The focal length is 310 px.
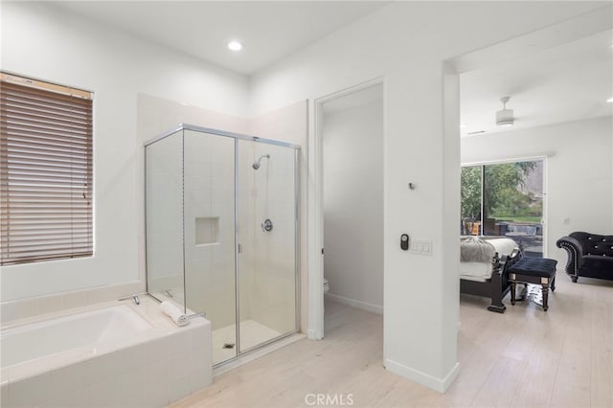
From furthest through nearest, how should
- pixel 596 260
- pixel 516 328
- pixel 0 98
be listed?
pixel 596 260, pixel 516 328, pixel 0 98

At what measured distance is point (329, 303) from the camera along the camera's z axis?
410cm

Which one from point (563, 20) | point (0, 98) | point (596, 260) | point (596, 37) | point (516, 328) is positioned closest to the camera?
point (563, 20)

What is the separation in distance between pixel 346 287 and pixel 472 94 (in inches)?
121

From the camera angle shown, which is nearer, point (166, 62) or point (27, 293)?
point (27, 293)

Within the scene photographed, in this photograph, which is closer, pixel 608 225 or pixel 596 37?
pixel 596 37

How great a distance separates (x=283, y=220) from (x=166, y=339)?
1488 millimetres

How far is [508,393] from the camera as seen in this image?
2.08m

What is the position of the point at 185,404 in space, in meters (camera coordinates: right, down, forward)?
(-0.78, 1.29, 1.97)

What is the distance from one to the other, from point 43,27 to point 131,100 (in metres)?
0.73

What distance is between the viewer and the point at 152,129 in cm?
287

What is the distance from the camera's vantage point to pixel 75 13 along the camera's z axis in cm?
246

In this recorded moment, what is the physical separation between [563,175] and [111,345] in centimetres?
715

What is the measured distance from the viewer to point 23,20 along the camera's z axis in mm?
2254

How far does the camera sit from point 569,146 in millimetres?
5531

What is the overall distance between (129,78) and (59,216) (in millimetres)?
1326

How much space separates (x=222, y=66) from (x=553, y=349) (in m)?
4.26

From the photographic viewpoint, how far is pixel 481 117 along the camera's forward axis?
5.12 metres

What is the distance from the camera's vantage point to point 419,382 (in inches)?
85.8

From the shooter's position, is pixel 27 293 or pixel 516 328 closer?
pixel 27 293

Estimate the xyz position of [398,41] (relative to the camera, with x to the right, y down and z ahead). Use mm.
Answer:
(697, -1223, 2301)

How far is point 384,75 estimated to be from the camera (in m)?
2.39

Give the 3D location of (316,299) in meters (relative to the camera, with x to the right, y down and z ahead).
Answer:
(0.10, 0.91, 2.92)
